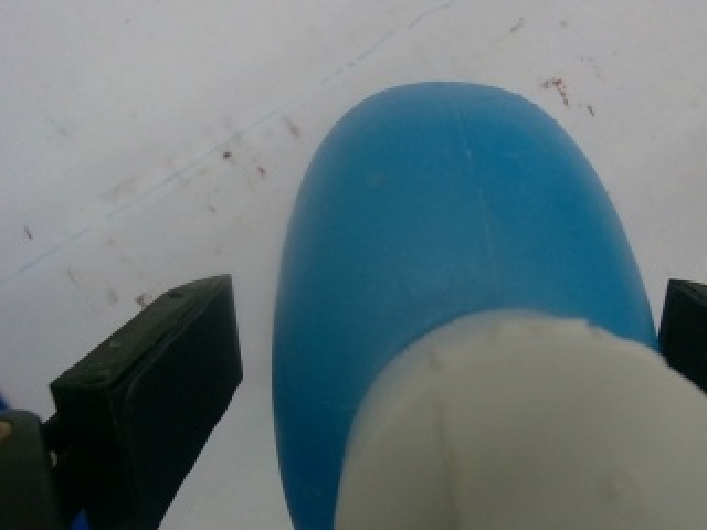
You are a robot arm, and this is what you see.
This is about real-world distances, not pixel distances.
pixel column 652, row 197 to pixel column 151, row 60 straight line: 9.4 in
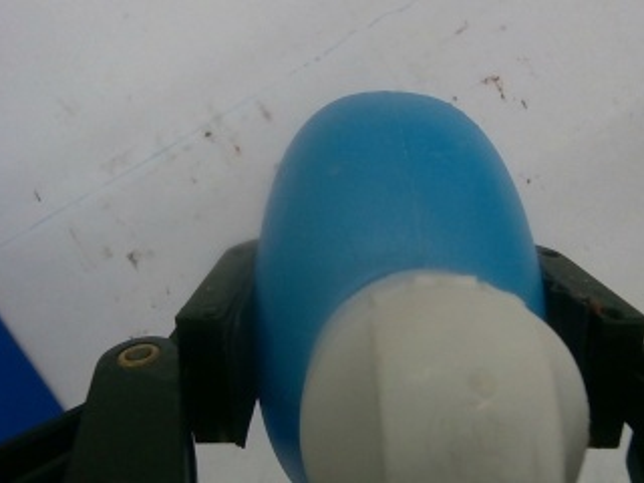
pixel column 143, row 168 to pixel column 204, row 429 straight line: 7.2 in
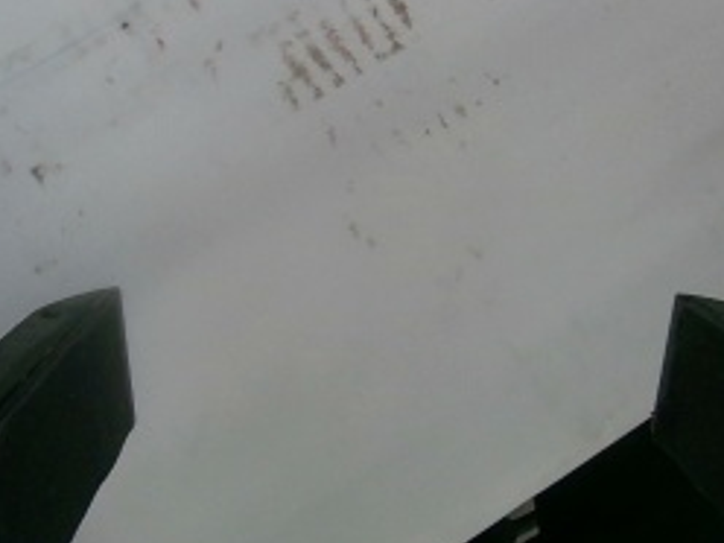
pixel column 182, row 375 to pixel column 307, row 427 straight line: 2.5 in
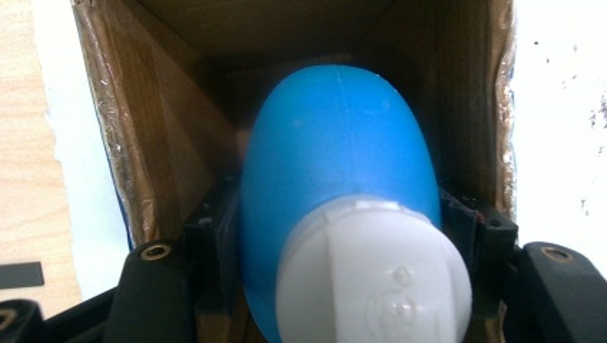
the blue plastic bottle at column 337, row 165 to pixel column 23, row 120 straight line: 11.4 in
